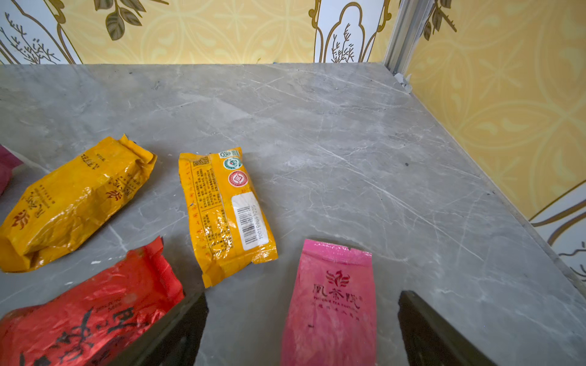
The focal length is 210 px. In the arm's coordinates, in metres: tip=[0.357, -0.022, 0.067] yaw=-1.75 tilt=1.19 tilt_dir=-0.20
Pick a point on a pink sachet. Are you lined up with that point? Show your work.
Pink sachet: at (330, 300)
Where the gripper would land if lowered straight down: (295, 317)
Gap right in the image: about 0.022 m
Gap up in the image: about 0.010 m
Image right, in the arm's axes = (cos(yaw), sin(yaw)) = (cos(-1.75), sin(-1.75)) = (-0.178, -0.984)
Image up, in the arm's axes = (-sin(yaw), cos(yaw)) = (0.984, -0.178)
Move = gap right * image right + gap up * image up = 0.022 * (-0.178, -0.984) + 0.010 * (0.984, -0.178) = (0.006, -0.023) m
Goal = tip + move = (0.357, -0.022) + (0.006, -0.023) = (0.363, -0.045) m
Length of the move = sqrt(0.006^2 + (-0.023)^2) = 0.024 m
Lined up (within 0.02 m)? 0.024 >= 0.02, so no
